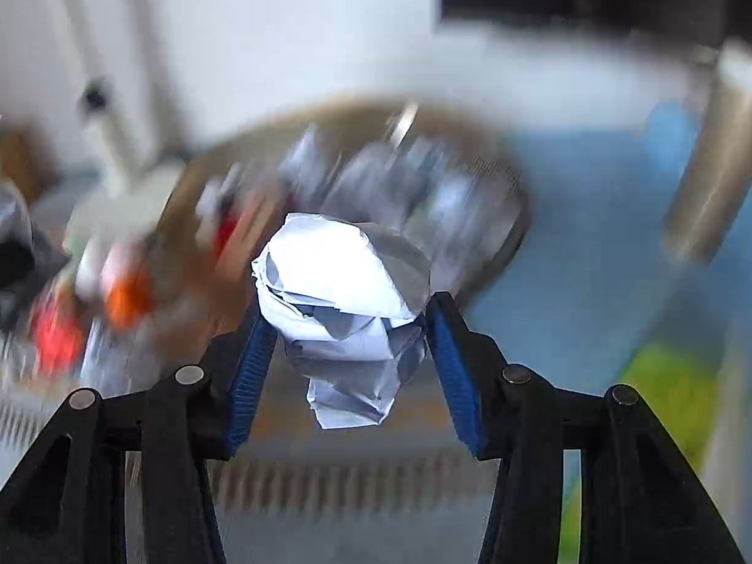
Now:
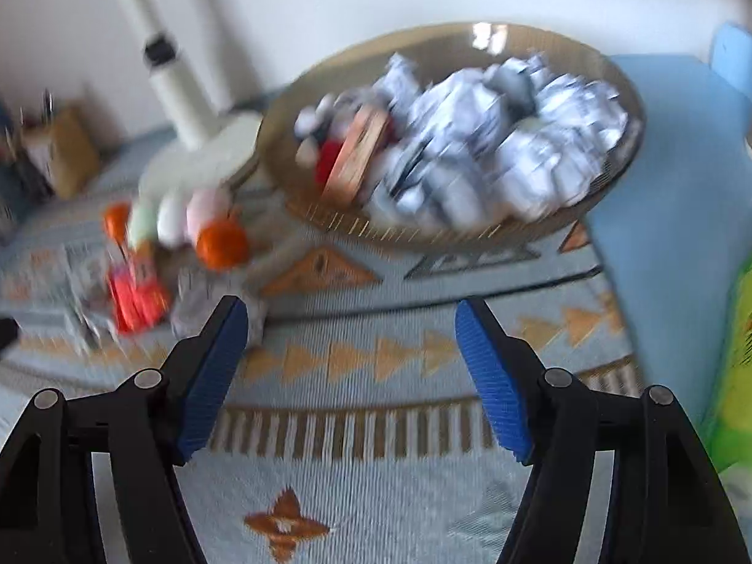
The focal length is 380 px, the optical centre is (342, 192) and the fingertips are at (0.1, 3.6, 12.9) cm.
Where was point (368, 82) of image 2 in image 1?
[281, 150]
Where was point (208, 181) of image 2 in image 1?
[128, 230]
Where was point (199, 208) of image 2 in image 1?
[114, 263]
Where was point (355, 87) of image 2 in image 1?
[268, 155]
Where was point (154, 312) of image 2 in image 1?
[70, 353]
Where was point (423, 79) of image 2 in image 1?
[336, 150]
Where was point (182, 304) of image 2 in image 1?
[92, 352]
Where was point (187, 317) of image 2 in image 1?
[97, 363]
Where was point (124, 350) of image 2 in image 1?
[42, 386]
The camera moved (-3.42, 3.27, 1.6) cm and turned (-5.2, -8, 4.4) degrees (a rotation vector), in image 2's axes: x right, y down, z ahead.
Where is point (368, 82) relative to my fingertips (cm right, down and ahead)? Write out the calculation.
Match in image 1: (281, 150)
Lens distortion: small
Without the rotation = (281, 150) rotated by (5.2, 8, -4.4) degrees = (330, 118)
Disparity in x = 330 - 368 = -38 px
Pixels from centre = 330 - 342 = -12 px
Depth = (focal length · move right - pixels from centre · move ahead) / disparity = (380 · (-3.42) - (-12) · 1.6) / (-38) = (-1299.6 - (-19.2)) / (-38) = -1280.4 / (-38) = 33.7 cm
Right of the camera ≈ 2.3 cm
Down from the camera ≈ -10.1 cm
From the fingertips = (right, down, depth) - fingertips = (2.3, -10.1, 33.7) - (0.1, 3.6, 12.9) = (2.2, -13.7, 20.8) cm
Between the fingers? no
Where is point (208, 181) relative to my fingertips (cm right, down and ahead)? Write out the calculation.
Match in image 1: (128, 230)
Lens distortion: too large to triangulate
Depth by eye ≈ 34.7 cm
Right of the camera ≈ -12.8 cm
Down from the camera ≈ -1.0 cm
From the fingertips = (right, down, depth) - fingertips = (-12.8, -1.0, 34.7) - (0.1, 3.6, 12.9) = (-12.9, -4.6, 21.8) cm
Between the fingers? no
